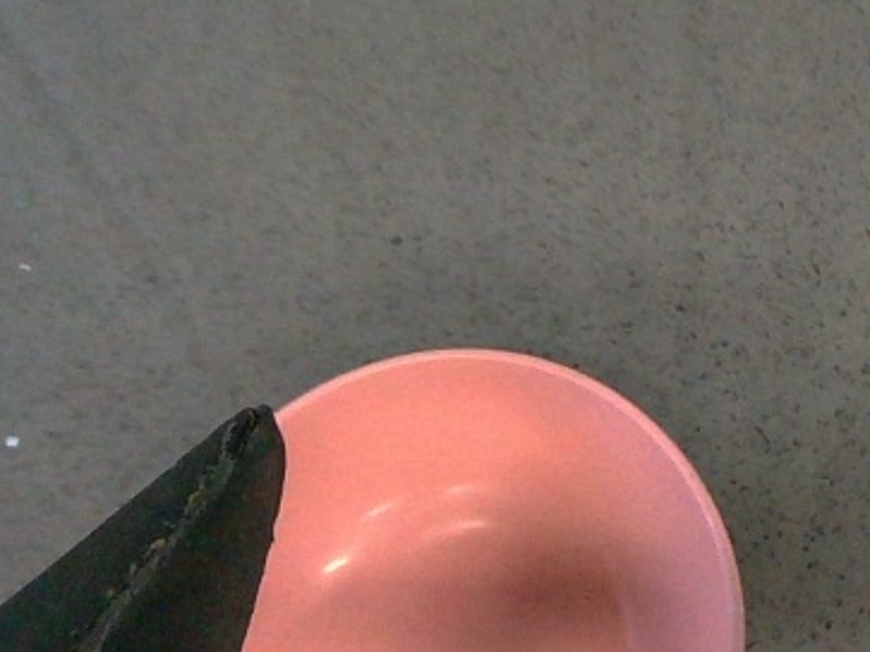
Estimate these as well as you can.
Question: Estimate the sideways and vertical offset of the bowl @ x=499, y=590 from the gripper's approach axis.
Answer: 2.6 centimeters left and 15.8 centimeters down

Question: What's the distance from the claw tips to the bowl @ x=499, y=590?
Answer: approximately 19.0 centimeters

